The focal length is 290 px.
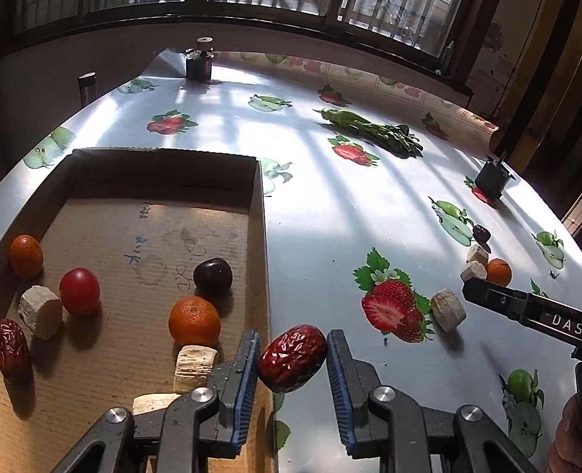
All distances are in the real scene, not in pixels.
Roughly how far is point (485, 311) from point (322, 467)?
0.724ft

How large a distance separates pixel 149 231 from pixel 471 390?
294mm

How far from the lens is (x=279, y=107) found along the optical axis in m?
0.480

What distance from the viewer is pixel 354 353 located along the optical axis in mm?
187

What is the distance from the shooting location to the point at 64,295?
13.9 cm

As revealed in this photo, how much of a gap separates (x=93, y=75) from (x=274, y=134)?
913mm

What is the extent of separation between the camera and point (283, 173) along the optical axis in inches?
12.75

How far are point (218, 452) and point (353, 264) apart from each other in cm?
20.2

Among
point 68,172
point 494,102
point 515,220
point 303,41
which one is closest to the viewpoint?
point 68,172

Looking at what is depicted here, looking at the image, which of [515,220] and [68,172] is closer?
[68,172]

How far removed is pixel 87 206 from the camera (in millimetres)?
226

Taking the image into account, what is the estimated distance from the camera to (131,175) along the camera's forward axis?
0.252 meters

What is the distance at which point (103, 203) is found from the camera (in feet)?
0.760

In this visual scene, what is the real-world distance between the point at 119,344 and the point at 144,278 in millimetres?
53

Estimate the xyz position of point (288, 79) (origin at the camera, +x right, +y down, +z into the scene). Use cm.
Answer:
(-0.6, -36.2, 60.3)

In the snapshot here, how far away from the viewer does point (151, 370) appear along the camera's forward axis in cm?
14.5

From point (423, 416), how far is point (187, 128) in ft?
1.313

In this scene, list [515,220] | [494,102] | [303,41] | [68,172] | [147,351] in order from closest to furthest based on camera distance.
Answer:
[147,351], [68,172], [515,220], [303,41], [494,102]

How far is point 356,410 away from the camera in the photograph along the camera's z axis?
2.75 inches

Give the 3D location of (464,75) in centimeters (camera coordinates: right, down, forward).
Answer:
(84.0, -81.5, 108.7)

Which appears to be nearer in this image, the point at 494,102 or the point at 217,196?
the point at 217,196

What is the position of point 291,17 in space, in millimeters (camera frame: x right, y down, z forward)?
(2, -1003, 1057)

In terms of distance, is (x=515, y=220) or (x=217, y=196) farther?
(x=515, y=220)
